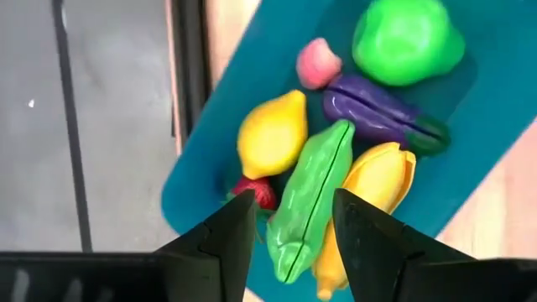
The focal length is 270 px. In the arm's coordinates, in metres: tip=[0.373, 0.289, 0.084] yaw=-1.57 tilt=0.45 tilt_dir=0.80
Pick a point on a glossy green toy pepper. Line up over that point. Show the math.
Glossy green toy pepper: at (299, 221)
Spot straight below the gripper: (313, 186)
Error right in the picture ≈ -0.006 m
Error up in the picture ≈ -0.018 m
Picture right, in the arm's axes = (cos(yaw), sin(yaw)) = (cos(-1.57), sin(-1.57)) = (0.001, -1.000)
Picture up, in the arm's axes = (-sin(yaw), cos(yaw)) = (1.000, 0.001)
Move = error right · picture right + error up · picture up = -0.006 · (0.001, -1.000) + (-0.018) · (1.000, 0.001) = (-0.018, 0.006) m
Target = tip + move = (0.373, 0.289) + (-0.018, 0.006) = (0.355, 0.295) m
Length of the move = √((-0.018)² + 0.006²) = 0.019 m
Already lined up (within 0.02 m)? 0.019 < 0.02, so yes
